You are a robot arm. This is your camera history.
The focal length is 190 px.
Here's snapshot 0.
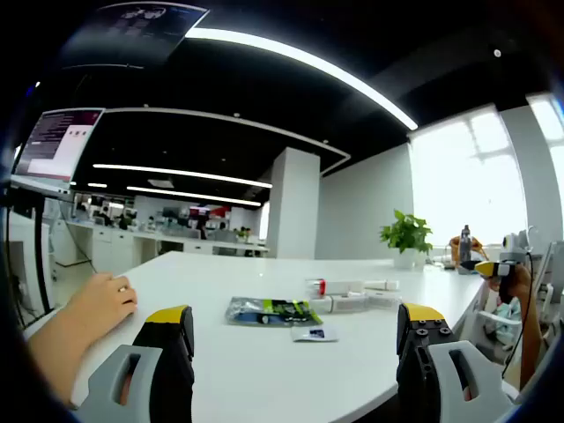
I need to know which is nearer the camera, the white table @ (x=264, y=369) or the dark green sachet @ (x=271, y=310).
The white table
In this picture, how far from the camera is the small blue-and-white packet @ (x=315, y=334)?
About 22.9 cm
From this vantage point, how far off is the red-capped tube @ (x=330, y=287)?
About 44.9 cm
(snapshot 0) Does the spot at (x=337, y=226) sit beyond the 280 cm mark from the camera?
Yes
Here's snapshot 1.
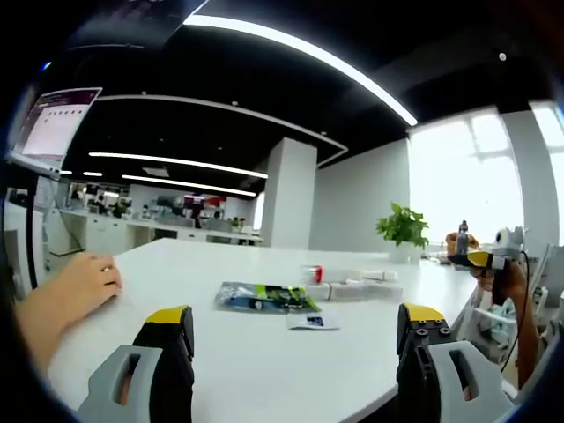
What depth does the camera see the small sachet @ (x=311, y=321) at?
About 22.0 cm
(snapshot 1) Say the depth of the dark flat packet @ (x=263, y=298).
About 28.5 cm
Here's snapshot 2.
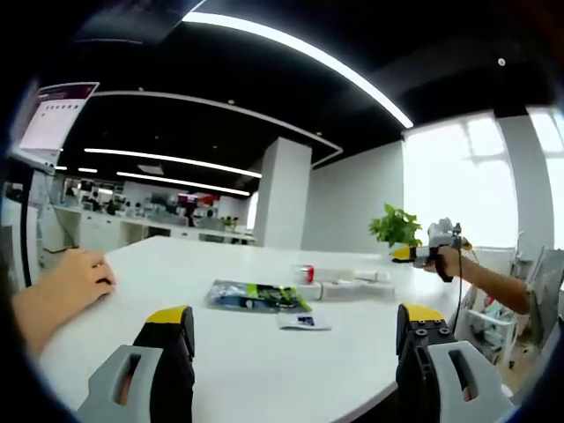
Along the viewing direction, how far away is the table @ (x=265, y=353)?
About 14.1 cm
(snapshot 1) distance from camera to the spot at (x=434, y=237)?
About 191.1 cm
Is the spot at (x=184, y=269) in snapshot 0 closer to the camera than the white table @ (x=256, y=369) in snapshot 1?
No
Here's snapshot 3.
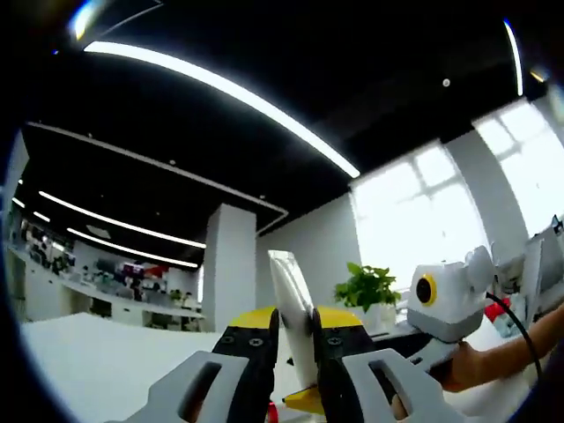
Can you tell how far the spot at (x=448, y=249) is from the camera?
About 157.2 cm
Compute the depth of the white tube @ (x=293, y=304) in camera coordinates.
About 10.5 cm
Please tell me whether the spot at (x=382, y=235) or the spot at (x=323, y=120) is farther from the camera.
The spot at (x=382, y=235)
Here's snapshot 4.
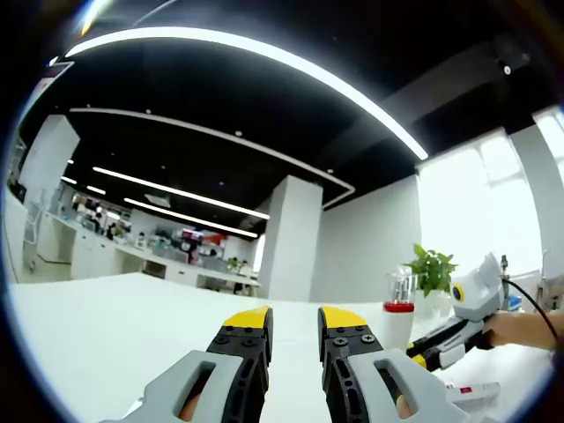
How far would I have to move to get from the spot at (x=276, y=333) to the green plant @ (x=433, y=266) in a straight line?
About 79.2 cm
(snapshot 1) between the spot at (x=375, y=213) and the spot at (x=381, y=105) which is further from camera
The spot at (x=375, y=213)
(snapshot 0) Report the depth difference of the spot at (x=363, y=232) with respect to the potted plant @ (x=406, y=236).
About 216.9 cm
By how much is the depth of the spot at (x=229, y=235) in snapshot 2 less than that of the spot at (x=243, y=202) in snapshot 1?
275.7 cm
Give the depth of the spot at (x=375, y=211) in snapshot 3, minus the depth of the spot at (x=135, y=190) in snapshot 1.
-184.5 cm
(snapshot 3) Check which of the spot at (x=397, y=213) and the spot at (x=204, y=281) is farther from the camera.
The spot at (x=204, y=281)
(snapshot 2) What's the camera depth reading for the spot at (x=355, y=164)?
About 331.9 cm
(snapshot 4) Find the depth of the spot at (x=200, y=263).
About 341.9 cm
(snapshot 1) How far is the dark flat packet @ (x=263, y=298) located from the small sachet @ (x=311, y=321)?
About 9.6 cm
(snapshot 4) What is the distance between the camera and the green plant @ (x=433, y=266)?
About 70.3 cm
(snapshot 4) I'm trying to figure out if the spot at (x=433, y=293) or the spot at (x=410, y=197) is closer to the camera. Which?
The spot at (x=433, y=293)
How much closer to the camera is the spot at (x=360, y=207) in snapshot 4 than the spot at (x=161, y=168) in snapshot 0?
57.0 cm
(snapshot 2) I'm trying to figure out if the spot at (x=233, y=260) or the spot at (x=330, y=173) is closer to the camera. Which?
The spot at (x=233, y=260)
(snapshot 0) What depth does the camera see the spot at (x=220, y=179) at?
About 479.6 cm
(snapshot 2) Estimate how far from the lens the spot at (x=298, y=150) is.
About 329.1 cm
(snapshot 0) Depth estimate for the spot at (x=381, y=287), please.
About 48.7 cm
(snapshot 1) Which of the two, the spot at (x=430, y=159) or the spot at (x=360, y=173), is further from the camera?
The spot at (x=360, y=173)
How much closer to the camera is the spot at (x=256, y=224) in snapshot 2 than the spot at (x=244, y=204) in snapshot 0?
198.5 cm
